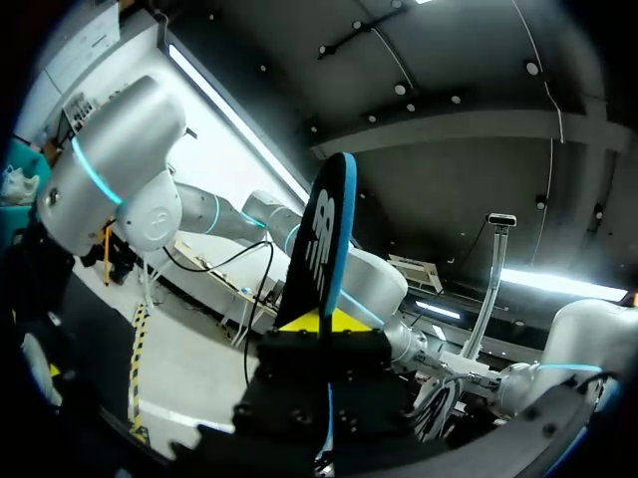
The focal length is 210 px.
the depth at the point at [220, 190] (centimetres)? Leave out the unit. 268.7
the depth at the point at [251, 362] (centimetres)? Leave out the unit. 229.0
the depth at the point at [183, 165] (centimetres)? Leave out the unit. 229.1
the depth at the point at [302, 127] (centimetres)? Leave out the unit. 292.9
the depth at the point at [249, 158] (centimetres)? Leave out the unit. 286.9
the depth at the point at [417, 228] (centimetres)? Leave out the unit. 346.2
